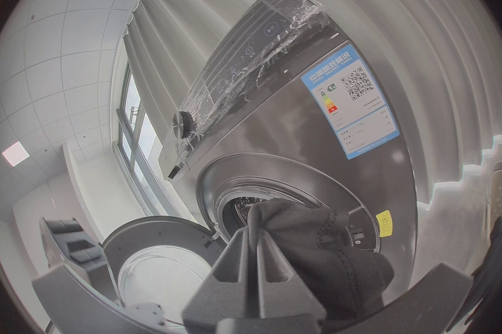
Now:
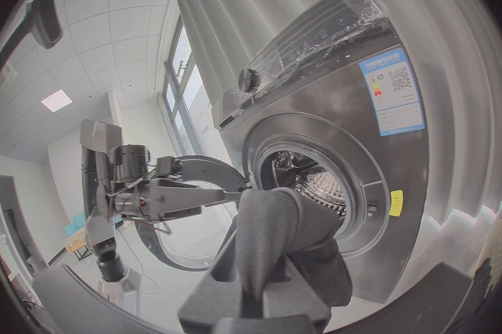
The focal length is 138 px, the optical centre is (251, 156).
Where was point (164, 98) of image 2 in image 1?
[120, 148]
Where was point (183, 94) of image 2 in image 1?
[138, 142]
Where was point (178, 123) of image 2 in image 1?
[138, 173]
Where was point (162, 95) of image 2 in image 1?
[118, 144]
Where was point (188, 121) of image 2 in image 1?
[148, 170]
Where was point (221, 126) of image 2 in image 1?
[171, 177]
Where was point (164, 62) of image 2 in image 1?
[117, 109]
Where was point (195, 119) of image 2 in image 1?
[154, 167]
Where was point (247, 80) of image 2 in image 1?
[181, 125]
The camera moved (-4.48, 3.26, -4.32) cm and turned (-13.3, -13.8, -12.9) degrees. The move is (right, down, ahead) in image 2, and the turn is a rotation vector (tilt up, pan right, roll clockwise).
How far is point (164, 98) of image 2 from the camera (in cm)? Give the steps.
Match in image 1: (120, 148)
Lens distortion: too large to triangulate
Depth ≈ 331.9 cm
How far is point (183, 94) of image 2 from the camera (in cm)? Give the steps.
Match in image 1: (138, 142)
Lens distortion: too large to triangulate
Depth ≈ 241.0 cm
